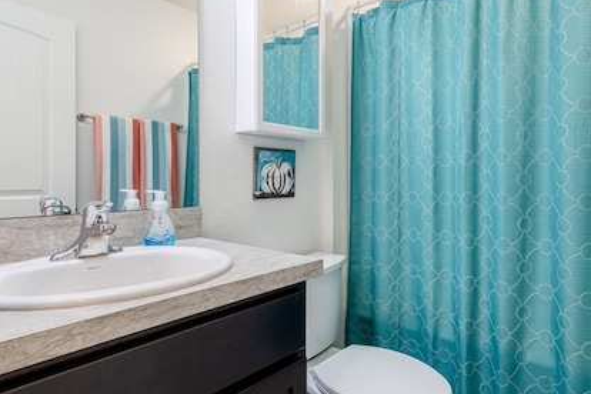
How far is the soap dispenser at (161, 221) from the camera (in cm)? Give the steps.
Endpoints: (159, 190), (159, 245)
Real size ≈ 15.1 cm
Size in the image = 245 - 190 = 55 px
Focal length ≈ 370 px
Depth = focal length × real size / size in the image = 370 × 15.1 / 55 = 101.6 cm
